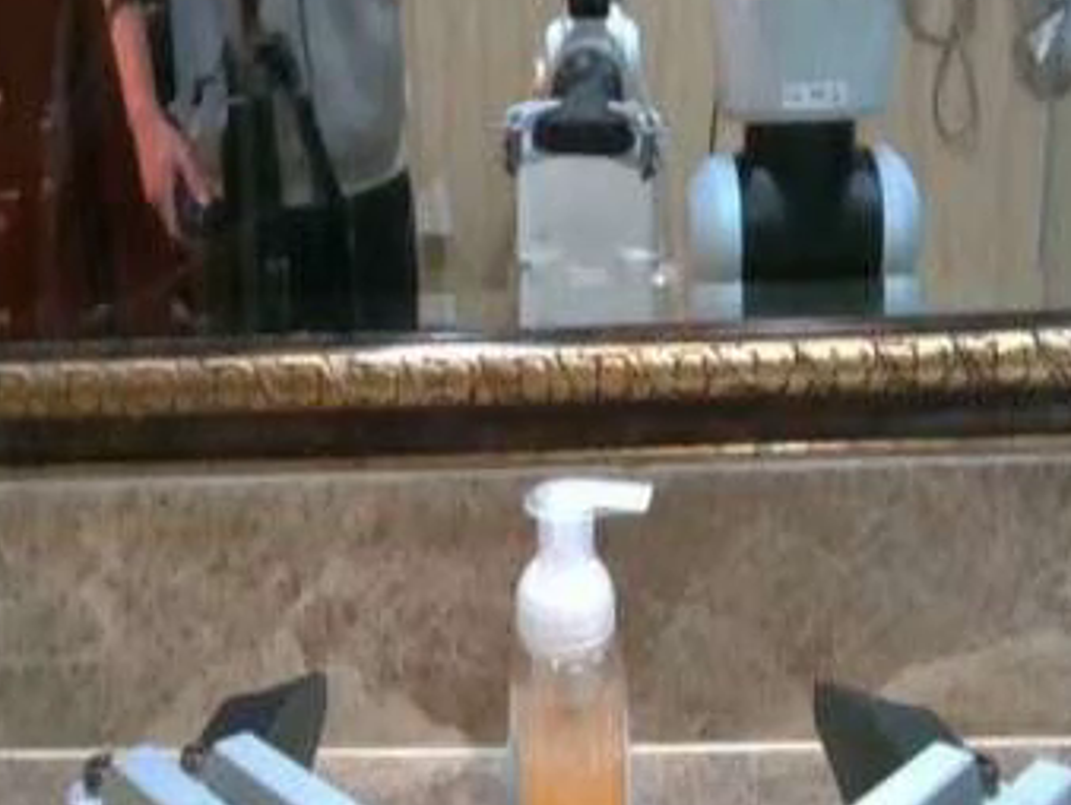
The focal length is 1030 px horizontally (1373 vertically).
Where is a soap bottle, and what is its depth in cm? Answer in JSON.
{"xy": [565, 705], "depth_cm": 42.2}
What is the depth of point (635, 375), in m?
0.512
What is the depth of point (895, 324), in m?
0.507
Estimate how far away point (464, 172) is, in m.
2.854
